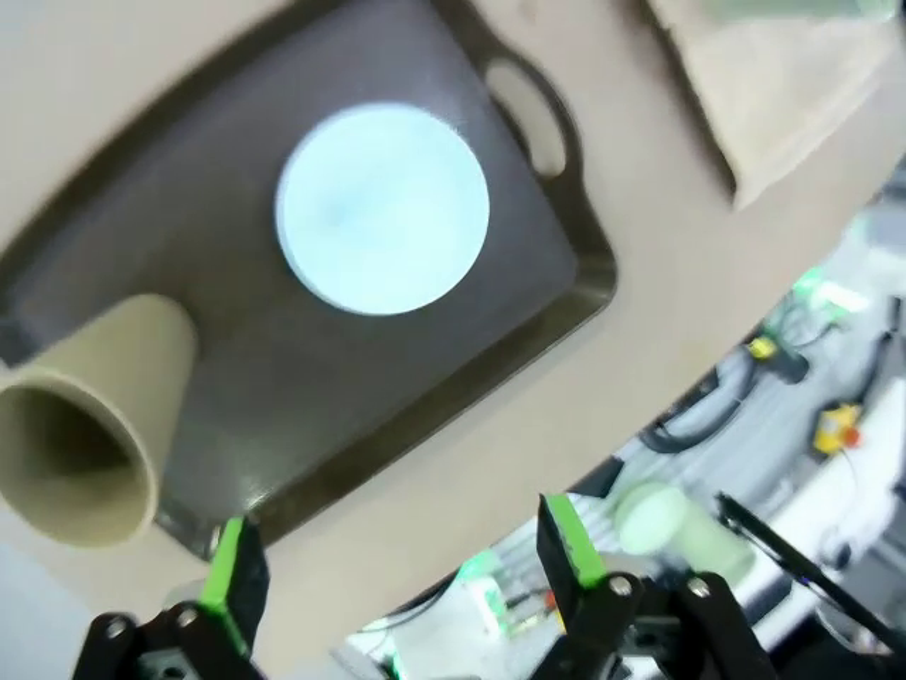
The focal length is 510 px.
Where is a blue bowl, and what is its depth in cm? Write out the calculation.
Pixel: (381, 207)
Edge pixels: (275, 208), (489, 208)
Size in pixels = 489 − 275 = 214 px
Real size ≈ 11.7 cm
Depth = focal length × real size / size in pixels = 510 × 11.7 / 214 = 27.9 cm
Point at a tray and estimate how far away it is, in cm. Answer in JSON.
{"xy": [469, 356], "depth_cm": 37.4}
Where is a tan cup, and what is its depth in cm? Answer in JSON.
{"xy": [91, 425], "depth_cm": 24.1}
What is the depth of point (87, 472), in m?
0.214
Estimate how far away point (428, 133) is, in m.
0.257
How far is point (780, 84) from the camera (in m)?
0.351
